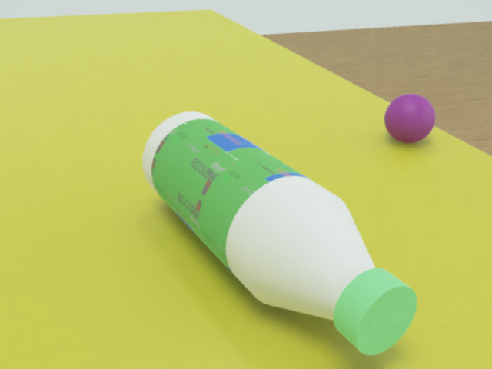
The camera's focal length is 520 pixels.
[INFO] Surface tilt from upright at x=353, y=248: 62°
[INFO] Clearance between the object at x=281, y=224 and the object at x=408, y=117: 5.9 inches
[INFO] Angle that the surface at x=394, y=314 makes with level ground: 90°
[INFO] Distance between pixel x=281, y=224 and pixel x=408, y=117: 9.2 inches
